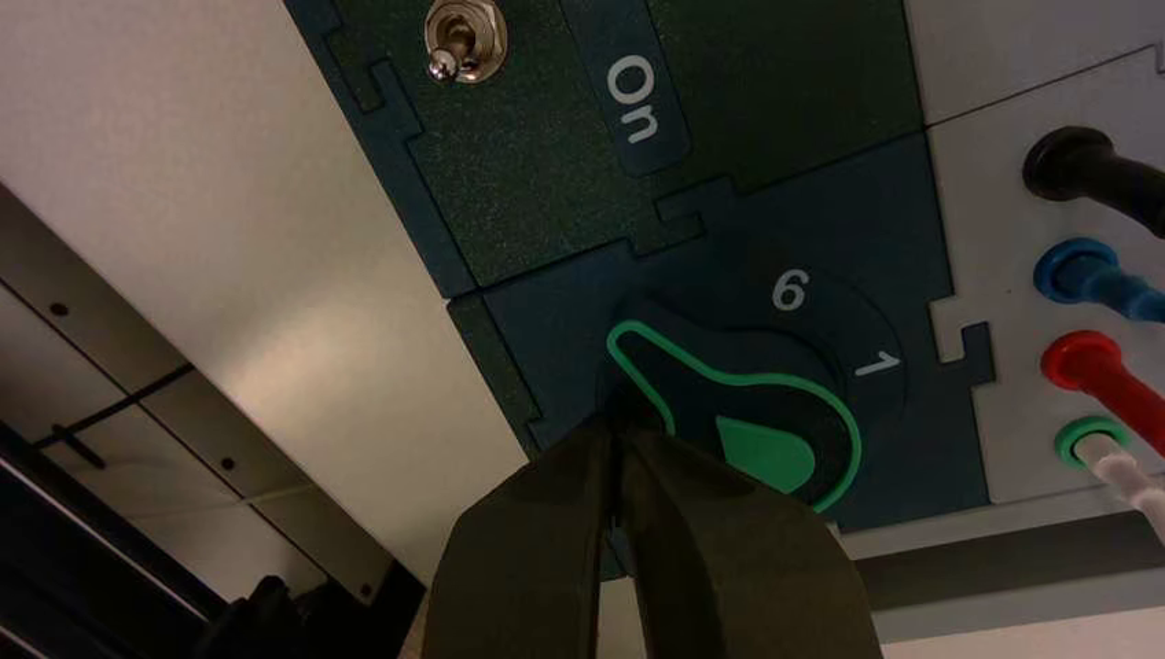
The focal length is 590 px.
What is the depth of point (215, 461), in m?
0.414
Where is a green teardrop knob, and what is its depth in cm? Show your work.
Position in the image: (764, 437)
Edges: (607, 341), (858, 467)
Apparent size = √((858 − 607)² + (467 − 341)²) = 281 px
Physical size ≈ 5.9 cm
Distance from the camera = focal length × physical size ÷ apparent size = 590 × 5.9 ÷ 281 = 12.4 cm
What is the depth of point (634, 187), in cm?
12.4
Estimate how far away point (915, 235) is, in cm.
12.1
